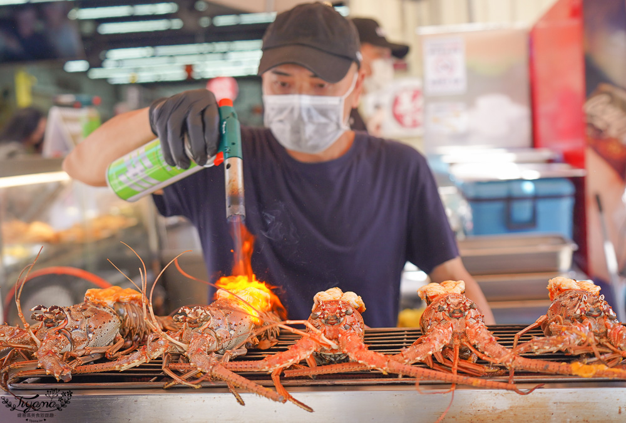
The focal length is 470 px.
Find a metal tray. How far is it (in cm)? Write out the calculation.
Pixel: (517, 253)
Endpoints: (461, 254), (577, 247)
Size in the image = √((577 − 461)² + (254 − 247)²) = 116 px
Actual size ≈ 31.2 cm
Depth = focal length × actual size / size in the image = 470 × 31.2 / 116 = 126.4 cm
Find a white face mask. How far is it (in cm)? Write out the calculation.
Pixel: (307, 119)
Endpoints: (263, 120), (348, 118)
Size in the image = √((348 − 263)² + (120 − 118)²) = 85 px
Actual size ≈ 15.3 cm
Depth = focal length × actual size / size in the image = 470 × 15.3 / 85 = 84.6 cm
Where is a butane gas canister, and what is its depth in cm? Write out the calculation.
Pixel: (161, 173)
Endpoints: (109, 186), (239, 130)
Size in the image = √((239 − 109)² + (186 − 130)²) = 142 px
Actual size ≈ 20.5 cm
Depth = focal length × actual size / size in the image = 470 × 20.5 / 142 = 67.9 cm
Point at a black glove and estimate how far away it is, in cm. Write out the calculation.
Pixel: (188, 123)
Endpoints: (183, 91), (188, 167)
Size in the image = √((188 − 183)² + (167 − 91)²) = 76 px
Actual size ≈ 10.5 cm
Depth = focal length × actual size / size in the image = 470 × 10.5 / 76 = 64.9 cm
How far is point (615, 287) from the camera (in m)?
1.55
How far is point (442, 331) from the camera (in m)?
0.54
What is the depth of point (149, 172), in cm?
68.2
